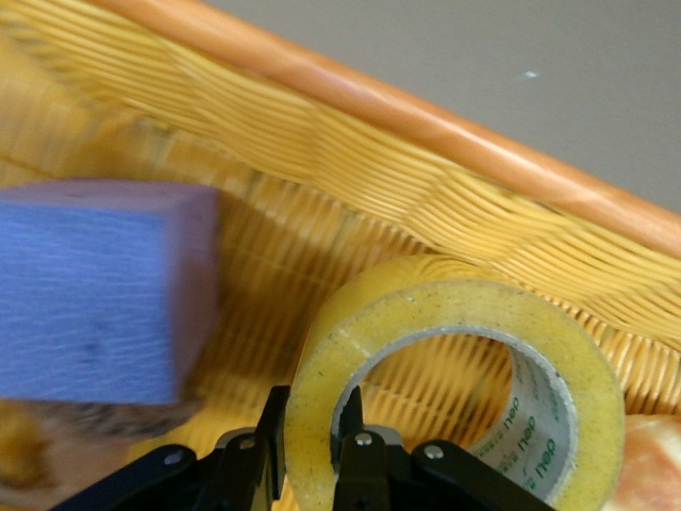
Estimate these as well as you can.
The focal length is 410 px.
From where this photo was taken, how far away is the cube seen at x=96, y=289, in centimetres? 11.6
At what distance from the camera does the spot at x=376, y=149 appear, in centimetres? 11.5
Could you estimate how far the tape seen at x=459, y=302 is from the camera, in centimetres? 11.8
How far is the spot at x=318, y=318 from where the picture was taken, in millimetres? 153
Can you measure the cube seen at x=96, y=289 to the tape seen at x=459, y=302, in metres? 0.104
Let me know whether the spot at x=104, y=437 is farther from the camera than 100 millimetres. yes
